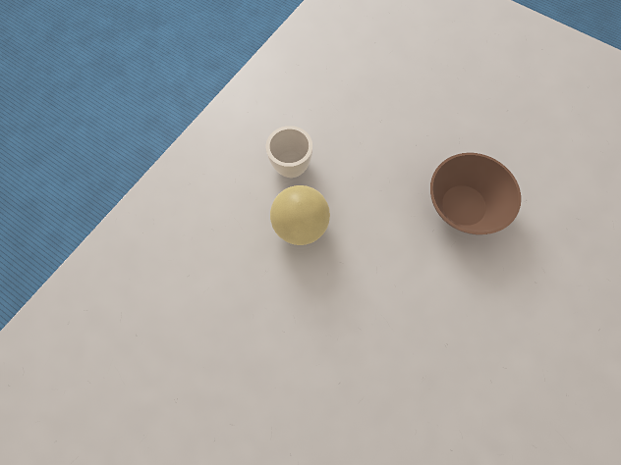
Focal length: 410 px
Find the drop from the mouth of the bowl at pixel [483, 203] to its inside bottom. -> about 1.3 inches
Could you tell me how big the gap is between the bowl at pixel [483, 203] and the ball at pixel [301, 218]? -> about 3.9 inches
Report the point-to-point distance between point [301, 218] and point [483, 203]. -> about 7.8 inches
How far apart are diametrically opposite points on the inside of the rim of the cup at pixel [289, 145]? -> about 1.5 inches
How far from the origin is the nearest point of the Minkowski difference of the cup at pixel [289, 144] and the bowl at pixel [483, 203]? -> about 4.7 inches
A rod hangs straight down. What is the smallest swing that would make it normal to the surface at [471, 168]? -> about 59 degrees
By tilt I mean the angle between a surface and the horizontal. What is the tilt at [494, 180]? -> about 59 degrees
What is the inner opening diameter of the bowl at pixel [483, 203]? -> about 3.2 inches
